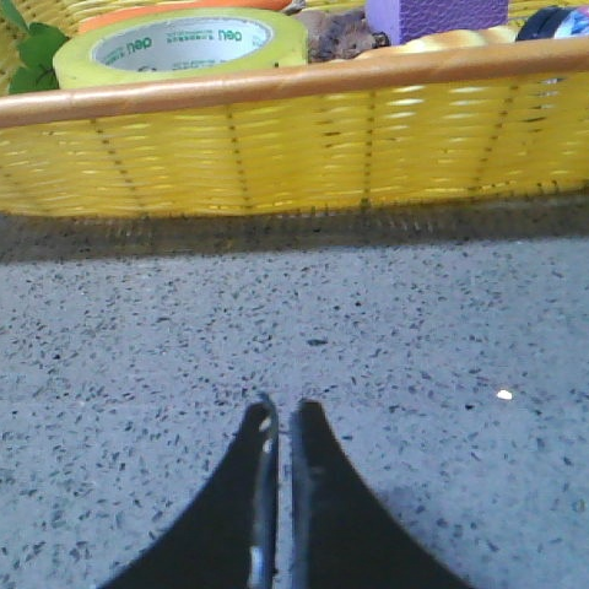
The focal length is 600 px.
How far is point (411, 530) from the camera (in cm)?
14.4
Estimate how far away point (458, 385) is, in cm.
17.6
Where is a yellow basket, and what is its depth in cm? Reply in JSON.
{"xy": [248, 147], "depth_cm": 20.9}
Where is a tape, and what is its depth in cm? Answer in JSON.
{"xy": [180, 46], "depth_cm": 31.1}
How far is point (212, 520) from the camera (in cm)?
7.4
